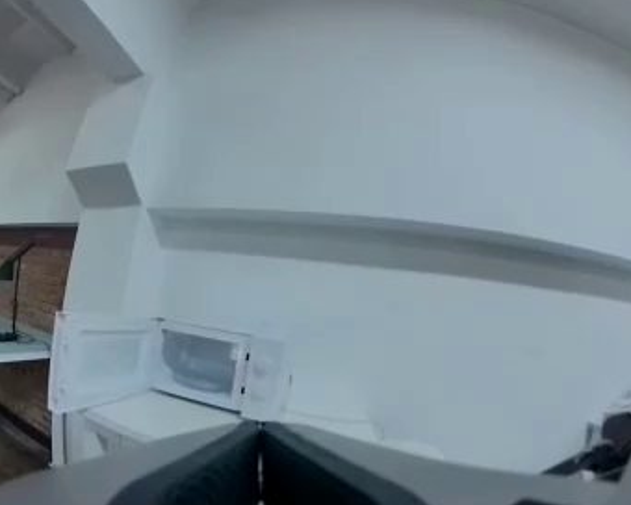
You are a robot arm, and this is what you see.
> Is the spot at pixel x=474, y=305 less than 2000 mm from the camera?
Yep
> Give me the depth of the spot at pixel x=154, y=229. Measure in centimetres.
Around 116.2 cm
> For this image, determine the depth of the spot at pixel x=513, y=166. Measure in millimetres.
Around 1050 mm
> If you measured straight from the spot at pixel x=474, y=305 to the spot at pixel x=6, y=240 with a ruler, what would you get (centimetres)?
Around 287.4 cm
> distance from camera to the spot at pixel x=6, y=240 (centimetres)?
Around 130.1 cm
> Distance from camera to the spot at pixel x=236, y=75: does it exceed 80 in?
Nope
